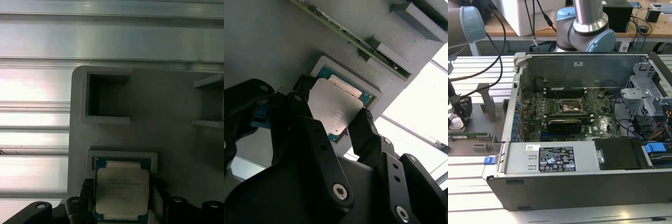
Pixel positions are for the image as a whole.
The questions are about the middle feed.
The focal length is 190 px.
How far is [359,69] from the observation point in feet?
0.486

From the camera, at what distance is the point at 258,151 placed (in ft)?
0.600

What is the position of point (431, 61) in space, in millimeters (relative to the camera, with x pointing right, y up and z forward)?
(78, 42, 157)

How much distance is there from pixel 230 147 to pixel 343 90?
9.4cm

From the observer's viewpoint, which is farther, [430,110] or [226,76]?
[430,110]

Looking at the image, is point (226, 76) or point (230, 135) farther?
point (226, 76)

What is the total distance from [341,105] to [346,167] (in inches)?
2.69

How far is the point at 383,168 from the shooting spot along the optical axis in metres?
0.092

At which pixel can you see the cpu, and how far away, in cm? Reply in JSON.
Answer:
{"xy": [336, 110], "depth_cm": 14.8}

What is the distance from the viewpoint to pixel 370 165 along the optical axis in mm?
105

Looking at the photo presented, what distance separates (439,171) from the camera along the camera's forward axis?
22.0cm

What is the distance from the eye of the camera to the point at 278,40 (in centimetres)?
13.4

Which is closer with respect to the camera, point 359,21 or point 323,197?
point 323,197

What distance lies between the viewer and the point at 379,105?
6.50 inches

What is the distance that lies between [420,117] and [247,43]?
0.166 m

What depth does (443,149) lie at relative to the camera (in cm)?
20.7

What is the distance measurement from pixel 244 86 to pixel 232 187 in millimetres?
56

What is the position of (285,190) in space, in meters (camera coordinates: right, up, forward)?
(-0.018, -0.028, 0.064)
